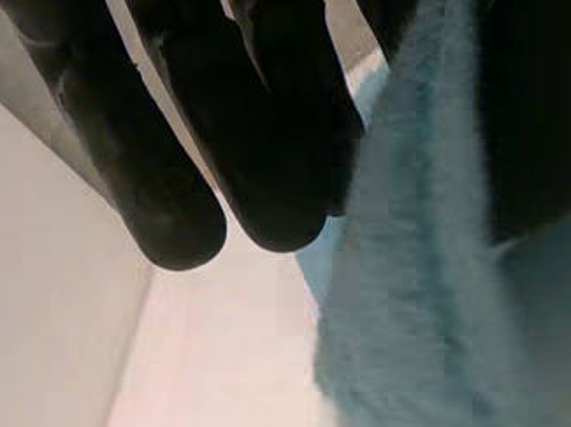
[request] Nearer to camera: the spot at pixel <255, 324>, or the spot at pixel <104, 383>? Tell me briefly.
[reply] Looks like the spot at pixel <255, 324>.
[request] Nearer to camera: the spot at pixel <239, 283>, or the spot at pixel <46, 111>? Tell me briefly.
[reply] Looks like the spot at pixel <239, 283>.
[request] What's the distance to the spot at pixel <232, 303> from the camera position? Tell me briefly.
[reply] Estimated at 16.6 inches.
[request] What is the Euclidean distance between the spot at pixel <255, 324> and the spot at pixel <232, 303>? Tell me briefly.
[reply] They're about 2.0 inches apart.
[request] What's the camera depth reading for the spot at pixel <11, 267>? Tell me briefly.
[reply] Roughly 18.1 inches.
